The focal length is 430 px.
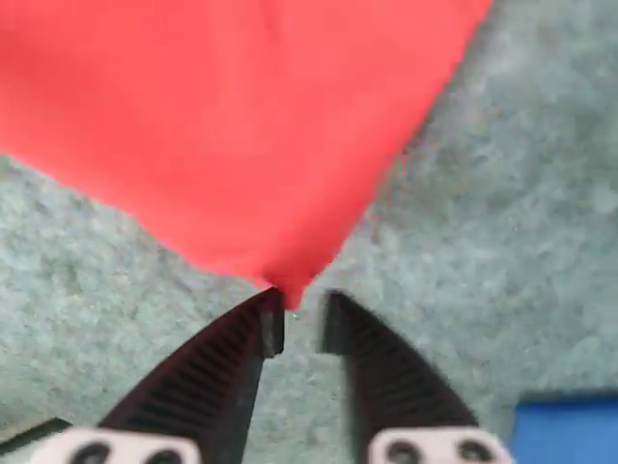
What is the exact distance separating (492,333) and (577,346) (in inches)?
1.40

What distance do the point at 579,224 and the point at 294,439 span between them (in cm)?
16.1

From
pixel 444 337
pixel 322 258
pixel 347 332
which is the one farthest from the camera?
pixel 444 337

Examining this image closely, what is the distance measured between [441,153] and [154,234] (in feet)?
0.356

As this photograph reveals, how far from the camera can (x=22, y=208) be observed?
16.2 centimetres

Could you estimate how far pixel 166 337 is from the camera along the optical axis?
18.9 cm

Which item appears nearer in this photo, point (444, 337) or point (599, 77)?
point (599, 77)

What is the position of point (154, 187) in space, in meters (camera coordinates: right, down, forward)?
(-0.060, -0.017, 0.159)

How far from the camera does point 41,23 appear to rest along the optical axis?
0.138 meters

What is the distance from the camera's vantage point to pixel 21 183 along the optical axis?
0.157 meters

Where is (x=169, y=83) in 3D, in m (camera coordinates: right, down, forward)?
(-0.047, -0.048, 0.140)

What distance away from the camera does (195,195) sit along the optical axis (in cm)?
15.8

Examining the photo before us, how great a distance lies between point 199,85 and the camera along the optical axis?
0.455 feet

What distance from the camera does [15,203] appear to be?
0.530 ft

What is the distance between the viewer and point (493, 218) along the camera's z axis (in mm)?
154

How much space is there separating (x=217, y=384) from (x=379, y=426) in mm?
35

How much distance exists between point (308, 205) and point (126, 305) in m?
0.092

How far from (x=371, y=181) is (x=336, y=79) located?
0.035m

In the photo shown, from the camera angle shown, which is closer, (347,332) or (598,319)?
(347,332)

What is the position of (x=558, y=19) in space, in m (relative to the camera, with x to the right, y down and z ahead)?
(0.068, -0.060, 0.124)

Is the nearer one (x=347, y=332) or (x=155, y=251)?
(x=347, y=332)

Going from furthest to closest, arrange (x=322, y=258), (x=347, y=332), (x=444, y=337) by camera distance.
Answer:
(x=444, y=337)
(x=322, y=258)
(x=347, y=332)

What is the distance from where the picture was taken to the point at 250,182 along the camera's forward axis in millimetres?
151
